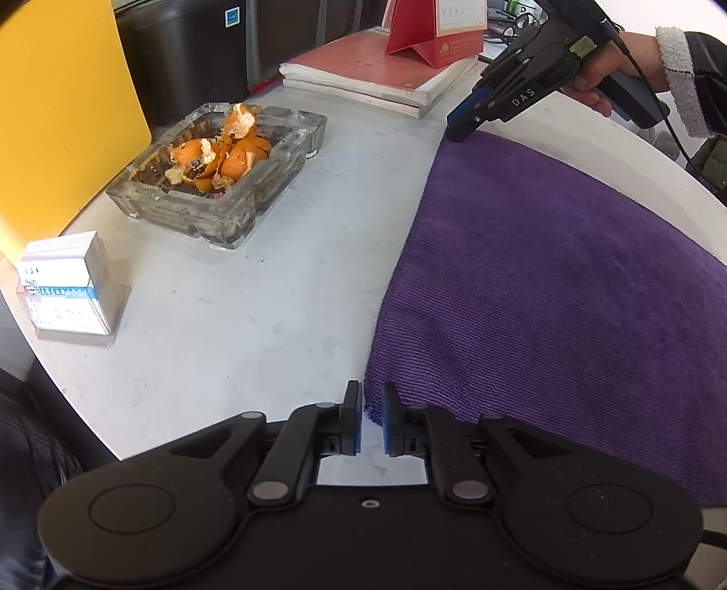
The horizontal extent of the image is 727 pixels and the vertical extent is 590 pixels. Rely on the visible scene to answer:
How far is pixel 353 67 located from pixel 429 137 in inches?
5.20

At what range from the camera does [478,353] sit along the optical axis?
7.26 inches

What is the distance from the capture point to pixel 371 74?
0.997ft

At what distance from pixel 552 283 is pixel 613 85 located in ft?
0.64

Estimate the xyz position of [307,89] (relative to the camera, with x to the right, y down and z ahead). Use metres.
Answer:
(-0.074, -0.259, 0.336)

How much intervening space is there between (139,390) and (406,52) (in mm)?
474

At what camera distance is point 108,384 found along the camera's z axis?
15.9cm

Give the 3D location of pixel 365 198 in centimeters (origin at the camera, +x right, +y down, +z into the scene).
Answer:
(-0.4, -8.1, 24.2)

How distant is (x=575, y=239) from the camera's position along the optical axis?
0.24 meters

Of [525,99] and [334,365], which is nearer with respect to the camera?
[334,365]

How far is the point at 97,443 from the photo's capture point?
0.472ft

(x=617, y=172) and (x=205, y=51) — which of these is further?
(x=617, y=172)

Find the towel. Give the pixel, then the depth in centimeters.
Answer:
[568, 291], 21.1 centimeters

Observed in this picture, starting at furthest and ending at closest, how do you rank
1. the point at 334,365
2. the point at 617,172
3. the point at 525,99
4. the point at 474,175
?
the point at 617,172, the point at 474,175, the point at 525,99, the point at 334,365

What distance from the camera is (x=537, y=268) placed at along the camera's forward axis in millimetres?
218

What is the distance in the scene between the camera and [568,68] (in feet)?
0.56

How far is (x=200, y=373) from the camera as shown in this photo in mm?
170

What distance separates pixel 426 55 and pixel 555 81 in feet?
0.68
